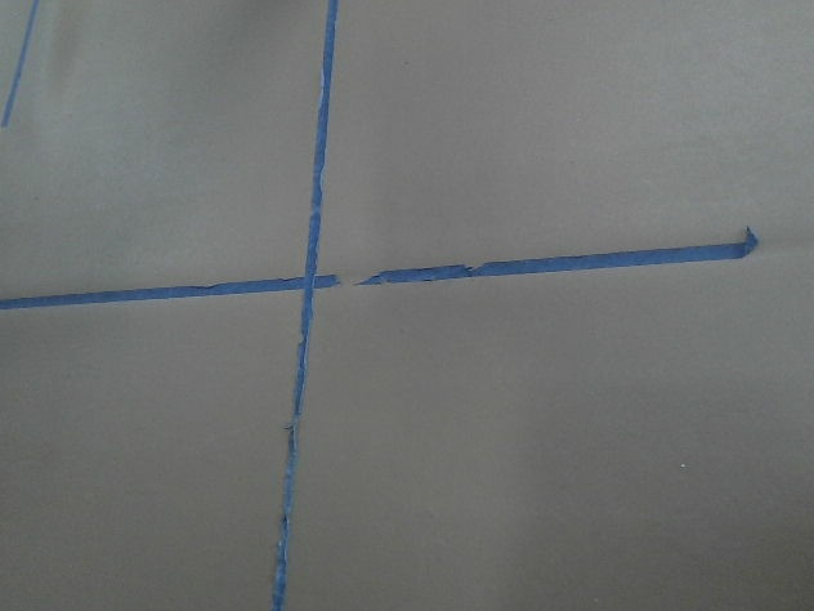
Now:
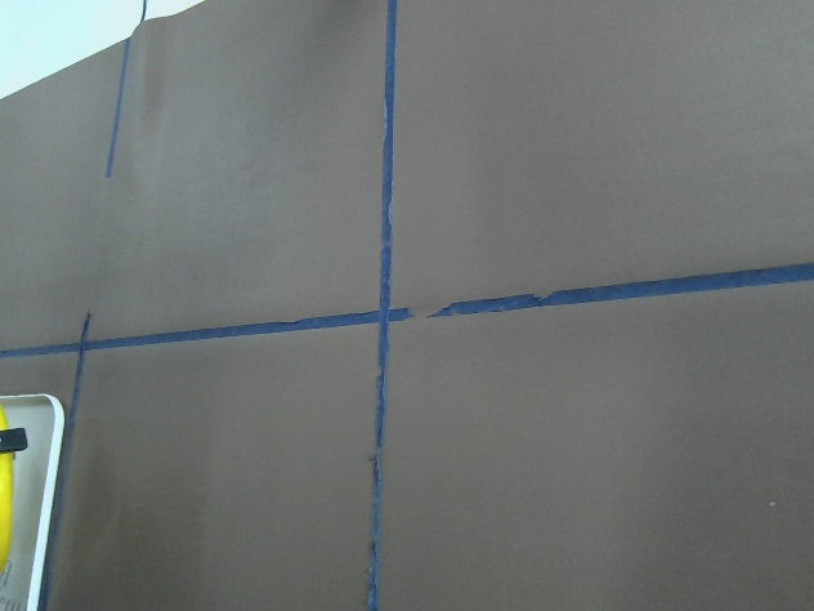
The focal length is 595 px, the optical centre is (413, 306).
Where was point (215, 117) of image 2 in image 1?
[135, 72]
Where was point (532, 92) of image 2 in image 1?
[472, 72]
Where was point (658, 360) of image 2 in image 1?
[581, 330]
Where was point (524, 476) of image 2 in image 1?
[447, 443]
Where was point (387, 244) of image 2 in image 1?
[316, 210]
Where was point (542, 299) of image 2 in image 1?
[473, 270]
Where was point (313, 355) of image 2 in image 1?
[230, 321]
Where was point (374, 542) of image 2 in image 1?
[285, 514]
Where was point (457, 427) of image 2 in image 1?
[381, 395]
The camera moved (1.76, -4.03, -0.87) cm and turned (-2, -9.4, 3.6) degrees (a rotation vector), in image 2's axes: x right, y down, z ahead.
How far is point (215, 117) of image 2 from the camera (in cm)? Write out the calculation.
Match in image 1: (135, 72)
Lens distortion: small
With the camera's turn undone = (135, 72) rotated by (2, 9.4, -3.6) degrees = (230, 77)
Shift in y = 77 − 117 = -40 px
Pixels from centre = 77 − 306 = -229 px
Depth = (focal length × move down − pixels from centre × move ahead) ÷ shift = (595 × (-4.03) − (-229) × (-0.87)) ÷ (-40) = (-2397.85 − 199.23) ÷ (-40) = -2597.08 ÷ (-40) = 64.9 cm
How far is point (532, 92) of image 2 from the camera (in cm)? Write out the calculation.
Match in image 1: (472, 72)
Lens distortion: small
With the camera's turn undone = (472, 72) rotated by (2, 9.4, -3.6) degrees = (558, 34)
Shift in y = 34 − 92 = -58 px
Pixels from centre = 34 − 306 = -272 px
Depth = (focal length × move down − pixels from centre × move ahead) ÷ shift = (595 × (-4.03) − (-272) × (-0.87)) ÷ (-58) = (-2397.85 − 236.64) ÷ (-58) = -2634.49 ÷ (-58) = 45.4 cm
